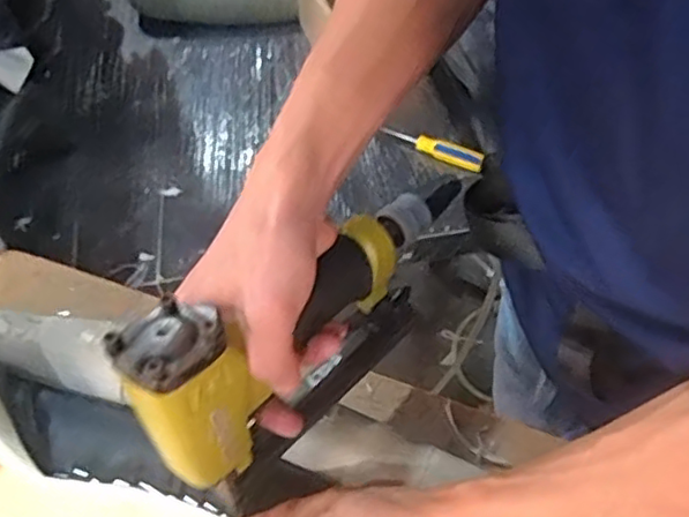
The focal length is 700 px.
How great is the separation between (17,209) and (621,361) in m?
0.951

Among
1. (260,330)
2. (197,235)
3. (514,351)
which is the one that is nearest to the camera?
(260,330)

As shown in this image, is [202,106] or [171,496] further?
[202,106]

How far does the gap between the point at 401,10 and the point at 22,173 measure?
0.895 m

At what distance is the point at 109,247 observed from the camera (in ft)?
3.443

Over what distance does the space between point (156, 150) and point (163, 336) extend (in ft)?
3.015

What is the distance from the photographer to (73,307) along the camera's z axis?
1.963 ft

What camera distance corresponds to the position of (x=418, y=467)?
0.417m

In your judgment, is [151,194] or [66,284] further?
[151,194]

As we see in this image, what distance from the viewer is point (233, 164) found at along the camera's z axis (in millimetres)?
1163

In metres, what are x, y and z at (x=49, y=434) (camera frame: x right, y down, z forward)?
(-0.190, 0.115, 0.465)

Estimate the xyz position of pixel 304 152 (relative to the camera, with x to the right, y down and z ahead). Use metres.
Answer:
(-0.020, -0.054, 0.364)

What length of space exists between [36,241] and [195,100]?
0.378 meters

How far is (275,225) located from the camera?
351 millimetres

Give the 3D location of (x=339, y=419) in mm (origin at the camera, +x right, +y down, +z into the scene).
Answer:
(-2, 103, 442)

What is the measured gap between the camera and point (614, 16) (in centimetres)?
24.0

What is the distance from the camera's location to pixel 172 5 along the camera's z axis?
1459 millimetres

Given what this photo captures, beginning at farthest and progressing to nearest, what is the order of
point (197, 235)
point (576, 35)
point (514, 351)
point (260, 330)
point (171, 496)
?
1. point (197, 235)
2. point (514, 351)
3. point (171, 496)
4. point (260, 330)
5. point (576, 35)

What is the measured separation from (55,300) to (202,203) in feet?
1.700

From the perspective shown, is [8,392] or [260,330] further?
[8,392]

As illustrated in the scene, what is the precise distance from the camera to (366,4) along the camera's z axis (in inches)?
15.13

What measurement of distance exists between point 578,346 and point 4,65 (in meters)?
0.914

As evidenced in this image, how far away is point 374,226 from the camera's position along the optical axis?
419 millimetres
